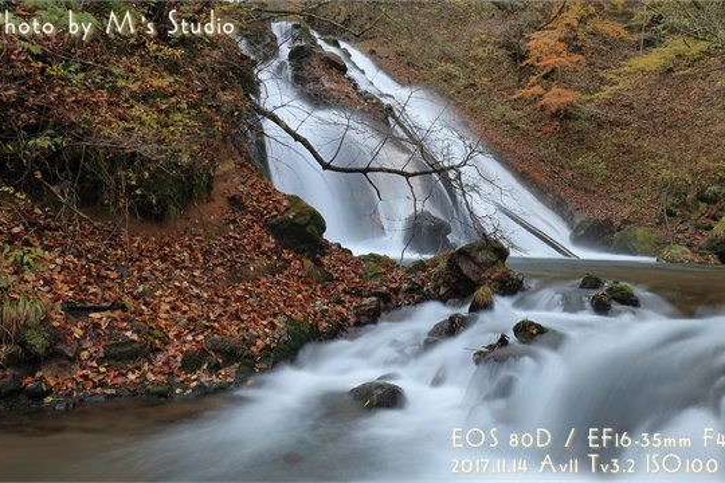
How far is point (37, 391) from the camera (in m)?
4.941
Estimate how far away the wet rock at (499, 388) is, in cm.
587.5
